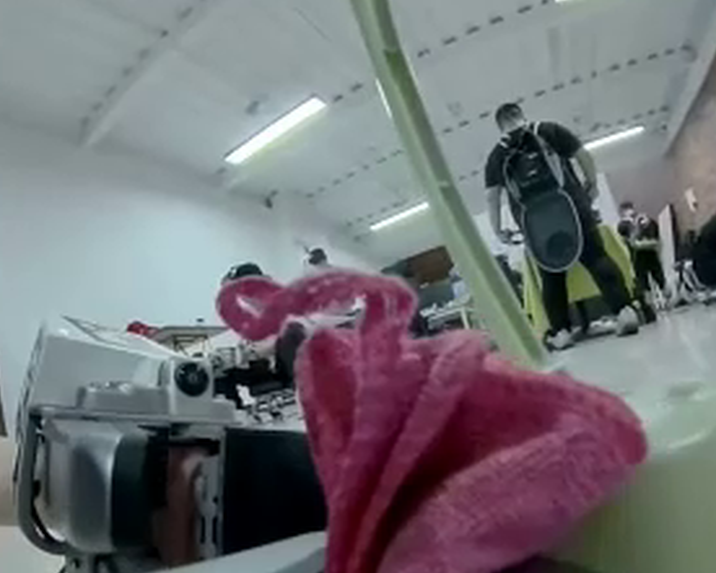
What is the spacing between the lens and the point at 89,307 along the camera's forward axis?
9.606 feet

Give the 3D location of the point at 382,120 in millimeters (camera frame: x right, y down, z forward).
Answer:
(269, -1946, 4447)

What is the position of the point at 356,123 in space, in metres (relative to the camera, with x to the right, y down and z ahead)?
(-0.029, -1.889, 4.405)

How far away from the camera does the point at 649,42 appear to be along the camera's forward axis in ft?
11.27

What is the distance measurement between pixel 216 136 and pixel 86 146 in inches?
51.58

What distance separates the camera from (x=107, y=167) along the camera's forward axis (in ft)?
11.33

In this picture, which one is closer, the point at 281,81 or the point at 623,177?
the point at 281,81

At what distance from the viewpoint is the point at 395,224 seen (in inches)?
247.05

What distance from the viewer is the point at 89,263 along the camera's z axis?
3046 millimetres

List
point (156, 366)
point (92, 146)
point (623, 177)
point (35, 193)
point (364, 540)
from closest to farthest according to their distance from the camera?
point (364, 540) < point (156, 366) < point (35, 193) < point (92, 146) < point (623, 177)

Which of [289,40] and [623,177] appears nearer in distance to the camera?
[289,40]

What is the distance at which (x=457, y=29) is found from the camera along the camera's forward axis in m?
3.27

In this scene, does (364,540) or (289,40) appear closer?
(364,540)

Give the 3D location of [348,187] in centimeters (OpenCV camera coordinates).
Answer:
(-14.3, -148.4, 584.4)

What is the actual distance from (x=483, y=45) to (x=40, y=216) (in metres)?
4.10

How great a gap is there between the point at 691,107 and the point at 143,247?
666.7 cm

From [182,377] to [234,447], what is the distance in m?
0.04

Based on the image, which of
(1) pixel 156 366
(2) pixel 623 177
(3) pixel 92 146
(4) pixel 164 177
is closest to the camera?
(1) pixel 156 366

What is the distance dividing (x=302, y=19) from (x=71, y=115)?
219.7 cm

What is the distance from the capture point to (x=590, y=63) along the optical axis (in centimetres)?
382.7

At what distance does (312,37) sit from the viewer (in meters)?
3.10

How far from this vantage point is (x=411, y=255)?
689.2cm

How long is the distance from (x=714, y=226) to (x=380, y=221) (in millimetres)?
4767
